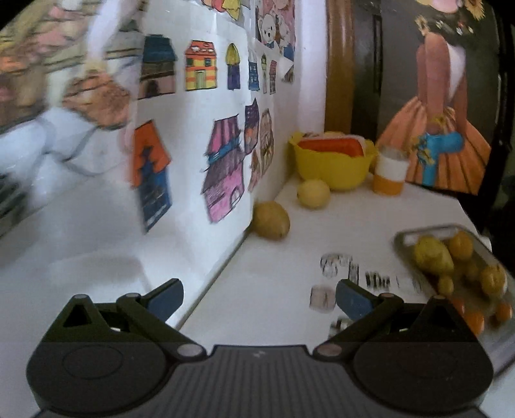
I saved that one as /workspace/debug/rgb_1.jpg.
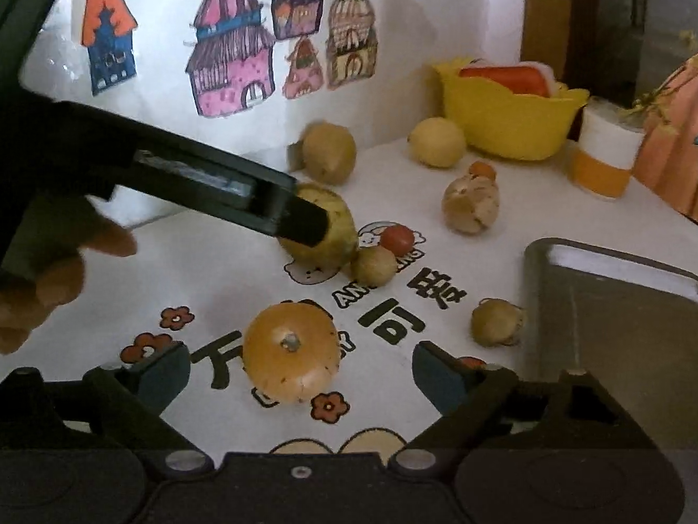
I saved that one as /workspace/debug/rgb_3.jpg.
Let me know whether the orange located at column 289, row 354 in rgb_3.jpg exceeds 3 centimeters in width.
yep
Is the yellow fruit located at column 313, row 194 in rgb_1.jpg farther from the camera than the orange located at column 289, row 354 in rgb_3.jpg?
yep
